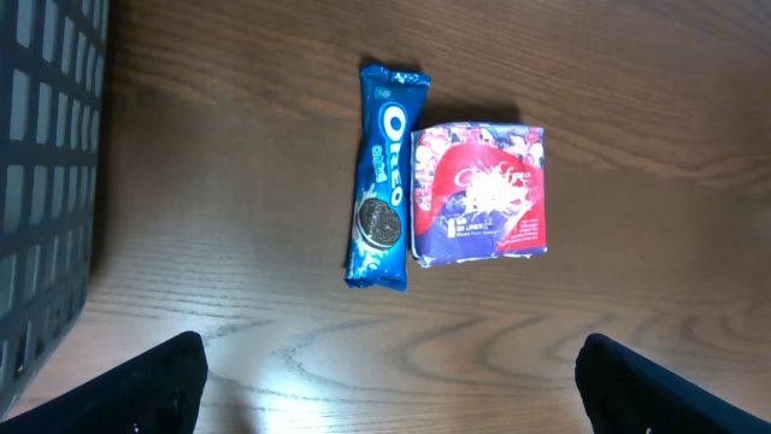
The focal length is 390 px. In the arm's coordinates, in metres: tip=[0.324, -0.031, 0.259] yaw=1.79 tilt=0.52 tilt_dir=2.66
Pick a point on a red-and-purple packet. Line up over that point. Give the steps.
Red-and-purple packet: at (477, 160)
Where the gripper would land: (283, 235)
Error right in the picture ~ 0.157 m
Error up in the picture ~ 0.066 m
Picture right, in the arm's axes = (cos(yaw), sin(yaw)) = (cos(1.79), sin(1.79)) = (-0.217, 0.976)
Picture up, in the arm's axes = (-sin(yaw), cos(yaw)) = (-0.976, -0.217)
Move = error right * picture right + error up * picture up = 0.157 * (-0.217, 0.976) + 0.066 * (-0.976, -0.217) = (-0.098, 0.139) m
Target = tip + move = (0.324, -0.031) + (-0.098, 0.139) = (0.226, 0.108) m
Distance to move = sqrt((-0.098)**2 + 0.139**2) = 0.170 m
Lined up to begin with (within 0.02 m)? 0.170 >= 0.02, so no
